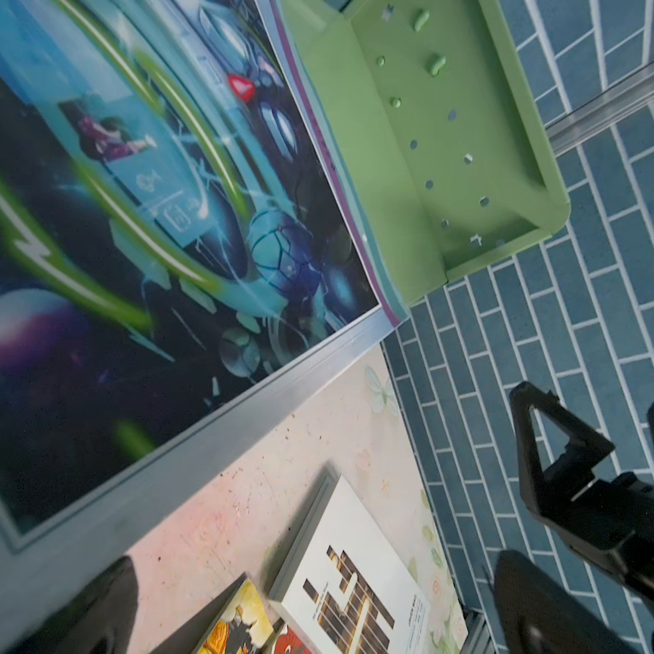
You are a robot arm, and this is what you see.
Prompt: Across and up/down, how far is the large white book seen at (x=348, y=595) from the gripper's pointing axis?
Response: right by 4.0 centimeters and down by 37.7 centimeters

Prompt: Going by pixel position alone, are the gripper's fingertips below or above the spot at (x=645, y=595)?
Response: above

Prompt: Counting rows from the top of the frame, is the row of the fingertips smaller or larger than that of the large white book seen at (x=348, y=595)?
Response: smaller

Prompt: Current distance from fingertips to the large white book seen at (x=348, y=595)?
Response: 43.8 centimeters

